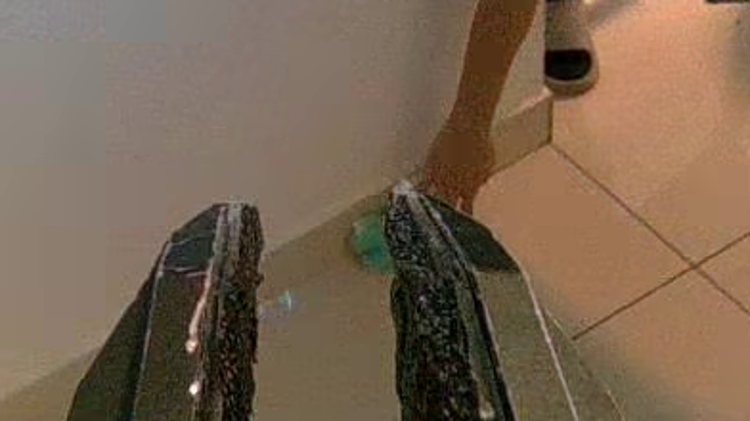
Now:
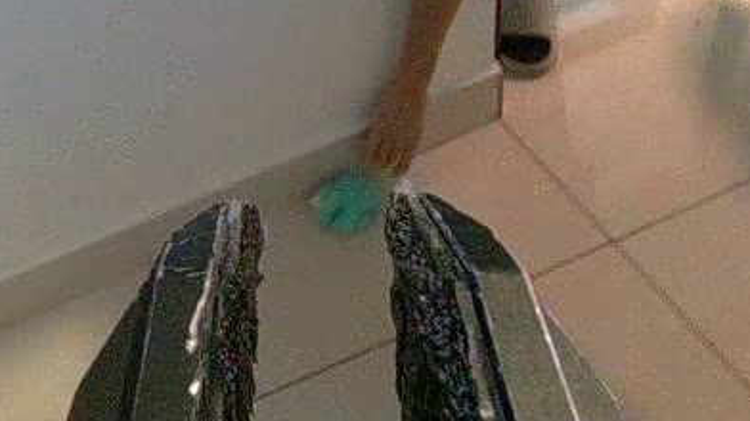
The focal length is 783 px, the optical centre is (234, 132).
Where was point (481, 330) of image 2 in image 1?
on the gripper
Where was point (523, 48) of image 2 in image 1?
[565, 66]
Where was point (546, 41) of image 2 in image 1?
[586, 55]
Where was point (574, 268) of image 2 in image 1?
[656, 301]
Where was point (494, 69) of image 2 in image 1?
[544, 92]
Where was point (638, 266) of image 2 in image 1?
[724, 294]
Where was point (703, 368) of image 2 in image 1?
out of view
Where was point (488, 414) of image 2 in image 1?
on the gripper
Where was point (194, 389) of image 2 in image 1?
on the gripper
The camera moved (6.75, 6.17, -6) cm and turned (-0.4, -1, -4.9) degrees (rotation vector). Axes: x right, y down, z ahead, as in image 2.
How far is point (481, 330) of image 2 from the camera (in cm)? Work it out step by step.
In image 1: it moves with the camera, so can't triangulate
Depth by eye ~ 7.7 cm
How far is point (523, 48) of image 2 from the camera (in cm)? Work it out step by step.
In image 1: (565, 66)
Lens distortion: small
Without the rotation = (565, 66) rotated by (0.4, 1, 4.9) degrees = (586, 89)
Parallax in x = 586 - 523 = 63 px
Pixels from centre = 586 - 234 = 352 px
Depth = (focal length * move right - pixels from centre * move ahead) / parallax = (783 * 6.75 - 352 * (-6)) / 63 = (5285.25 - (-2112)) / 63 = 7397.25 / 63 = 117.4 cm
